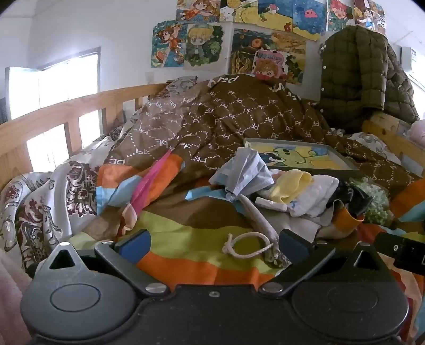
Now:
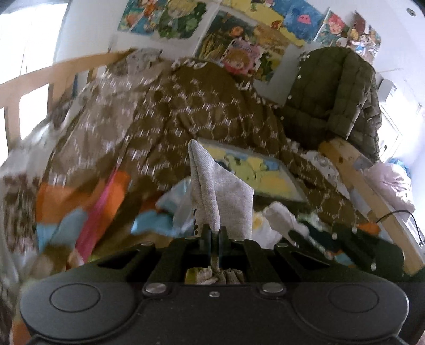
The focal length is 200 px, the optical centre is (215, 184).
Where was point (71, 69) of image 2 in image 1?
[117, 97]
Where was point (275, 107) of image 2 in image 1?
[314, 104]
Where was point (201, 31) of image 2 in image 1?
[226, 51]
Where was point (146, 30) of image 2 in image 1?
[177, 62]
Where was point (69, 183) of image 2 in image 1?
[128, 163]
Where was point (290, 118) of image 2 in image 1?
[329, 109]
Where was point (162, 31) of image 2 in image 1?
[191, 60]
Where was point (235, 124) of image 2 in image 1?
[277, 121]
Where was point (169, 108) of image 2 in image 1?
[213, 117]
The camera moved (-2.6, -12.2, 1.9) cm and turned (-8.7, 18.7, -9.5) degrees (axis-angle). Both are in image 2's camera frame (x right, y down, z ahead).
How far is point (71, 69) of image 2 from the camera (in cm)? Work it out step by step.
Match in image 1: (117, 97)
Lens distortion: too large to triangulate
Depth ≈ 40.4 cm
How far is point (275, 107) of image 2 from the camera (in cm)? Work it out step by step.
Match in image 1: (314, 104)
Lens distortion: too large to triangulate
Depth ≈ 117.1 cm
